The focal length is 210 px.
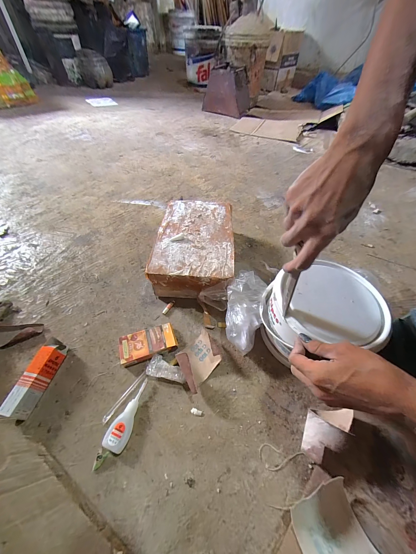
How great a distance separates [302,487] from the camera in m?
0.287

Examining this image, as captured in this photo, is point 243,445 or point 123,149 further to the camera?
point 123,149

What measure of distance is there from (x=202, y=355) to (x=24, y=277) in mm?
487

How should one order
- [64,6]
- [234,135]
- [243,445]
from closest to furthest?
[243,445], [234,135], [64,6]

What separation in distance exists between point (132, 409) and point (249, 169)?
38.23 inches

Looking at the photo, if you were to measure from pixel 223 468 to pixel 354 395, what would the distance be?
0.217 m

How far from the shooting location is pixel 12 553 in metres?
0.149

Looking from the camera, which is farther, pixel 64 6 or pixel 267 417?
pixel 64 6

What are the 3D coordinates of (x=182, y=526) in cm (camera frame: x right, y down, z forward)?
(-3.3, 31.7, 26.4)

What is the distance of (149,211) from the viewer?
2.307 ft

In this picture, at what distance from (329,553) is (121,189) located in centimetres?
97.4

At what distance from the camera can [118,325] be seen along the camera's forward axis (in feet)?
1.448

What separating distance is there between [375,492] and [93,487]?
1.265 feet

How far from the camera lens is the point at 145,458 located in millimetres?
306

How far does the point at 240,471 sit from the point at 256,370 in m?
0.144

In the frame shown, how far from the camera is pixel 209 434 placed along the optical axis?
32.4 cm

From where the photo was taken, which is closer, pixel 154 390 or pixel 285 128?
pixel 154 390

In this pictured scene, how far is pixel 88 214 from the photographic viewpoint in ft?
2.242

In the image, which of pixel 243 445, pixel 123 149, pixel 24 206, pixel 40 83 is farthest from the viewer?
pixel 40 83

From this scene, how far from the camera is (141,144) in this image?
107.1cm

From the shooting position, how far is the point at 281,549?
252mm

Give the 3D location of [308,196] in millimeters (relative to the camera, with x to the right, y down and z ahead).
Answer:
(105, -85, 219)

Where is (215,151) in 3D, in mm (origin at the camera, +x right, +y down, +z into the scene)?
(39, -631, 1051)
